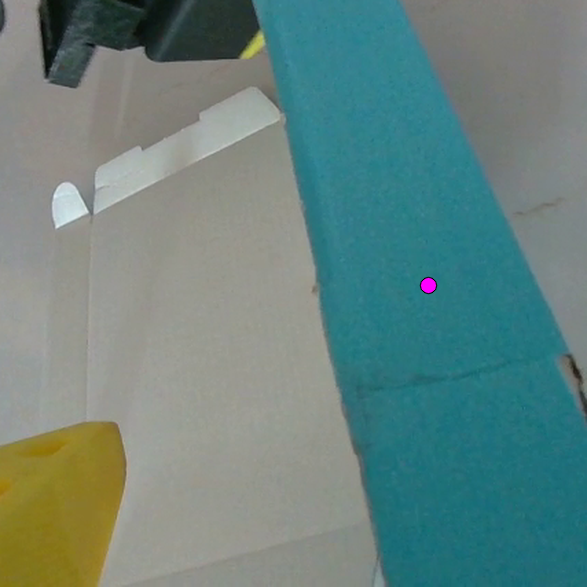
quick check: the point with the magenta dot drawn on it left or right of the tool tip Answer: Right
